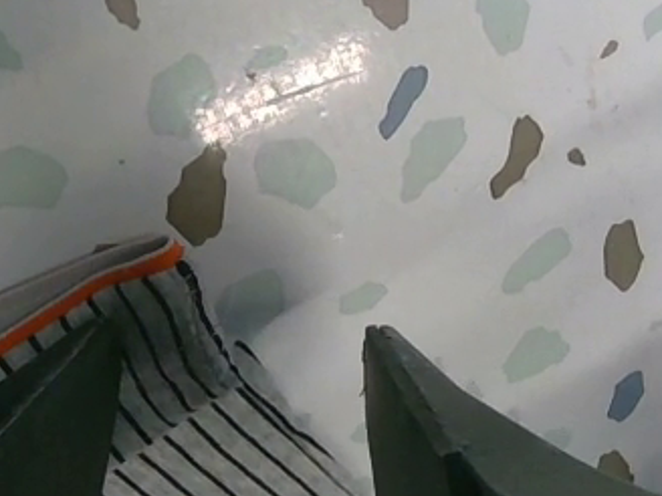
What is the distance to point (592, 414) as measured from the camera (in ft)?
0.736

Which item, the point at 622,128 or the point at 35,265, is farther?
the point at 622,128

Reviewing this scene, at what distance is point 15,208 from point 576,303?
0.455ft

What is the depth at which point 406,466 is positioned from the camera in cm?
9.9

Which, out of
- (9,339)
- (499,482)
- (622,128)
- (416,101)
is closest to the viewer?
(499,482)

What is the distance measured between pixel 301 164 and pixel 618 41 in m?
0.080

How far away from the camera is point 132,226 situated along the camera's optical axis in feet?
0.485

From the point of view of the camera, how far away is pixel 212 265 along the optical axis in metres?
0.158

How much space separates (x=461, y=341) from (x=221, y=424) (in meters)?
0.062

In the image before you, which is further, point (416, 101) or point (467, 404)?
point (416, 101)

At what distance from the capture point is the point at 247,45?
144 millimetres

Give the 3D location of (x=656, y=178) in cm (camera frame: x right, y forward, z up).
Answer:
(8.1, 20.1, 1.8)

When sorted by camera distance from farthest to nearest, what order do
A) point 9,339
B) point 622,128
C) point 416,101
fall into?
1. point 622,128
2. point 416,101
3. point 9,339

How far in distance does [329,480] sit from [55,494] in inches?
3.98

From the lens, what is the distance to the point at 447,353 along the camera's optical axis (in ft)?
0.634

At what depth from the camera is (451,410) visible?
0.329 ft

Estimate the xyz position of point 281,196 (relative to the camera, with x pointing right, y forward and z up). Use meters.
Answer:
(-0.010, 0.159, 0.011)

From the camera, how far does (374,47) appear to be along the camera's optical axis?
0.509ft

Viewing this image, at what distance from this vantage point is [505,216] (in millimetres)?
185

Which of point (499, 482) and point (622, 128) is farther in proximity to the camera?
point (622, 128)

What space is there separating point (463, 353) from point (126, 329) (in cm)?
8.5

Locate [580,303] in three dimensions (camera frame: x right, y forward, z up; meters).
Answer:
(0.064, 0.206, -0.014)
